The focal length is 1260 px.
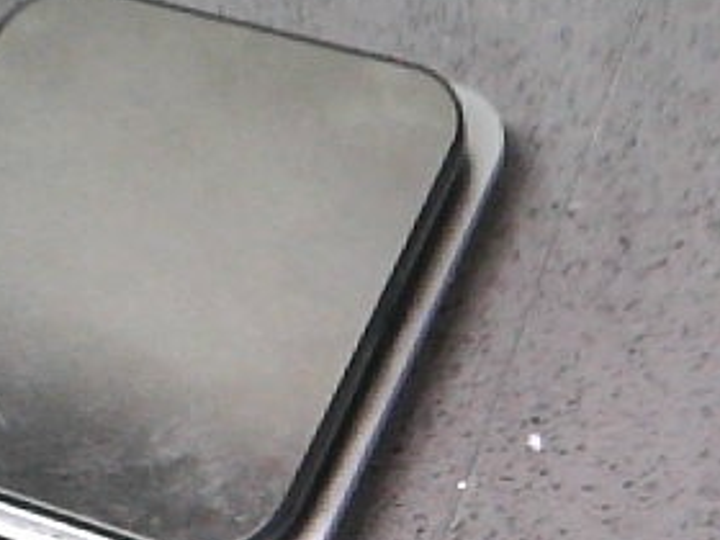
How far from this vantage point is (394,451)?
32.7 cm

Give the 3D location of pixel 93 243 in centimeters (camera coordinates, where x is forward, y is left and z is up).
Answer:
(32.8, 6.6, 0.6)

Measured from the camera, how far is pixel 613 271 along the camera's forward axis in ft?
1.135

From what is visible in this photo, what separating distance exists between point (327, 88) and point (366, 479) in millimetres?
104

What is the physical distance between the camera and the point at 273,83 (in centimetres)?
34.4

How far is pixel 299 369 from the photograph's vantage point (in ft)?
1.004

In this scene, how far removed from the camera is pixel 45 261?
32.9 centimetres

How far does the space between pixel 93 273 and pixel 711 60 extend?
19.2 centimetres

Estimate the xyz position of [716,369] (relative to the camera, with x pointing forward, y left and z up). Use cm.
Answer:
(32.8, -9.5, -2.6)

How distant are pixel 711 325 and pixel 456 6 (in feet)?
0.445

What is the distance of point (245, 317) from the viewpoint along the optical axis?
31.3 centimetres

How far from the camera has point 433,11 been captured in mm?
403

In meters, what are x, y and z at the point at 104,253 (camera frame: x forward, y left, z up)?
(0.326, 0.063, 0.004)

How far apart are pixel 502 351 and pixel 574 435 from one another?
0.031 m

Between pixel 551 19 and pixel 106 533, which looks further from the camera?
pixel 551 19

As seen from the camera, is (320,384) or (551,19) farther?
(551,19)

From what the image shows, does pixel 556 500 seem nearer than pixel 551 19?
Yes

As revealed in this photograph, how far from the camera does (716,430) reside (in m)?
0.320

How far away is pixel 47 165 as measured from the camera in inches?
13.46

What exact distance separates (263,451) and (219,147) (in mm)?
83

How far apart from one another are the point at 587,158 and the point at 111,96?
5.24 inches
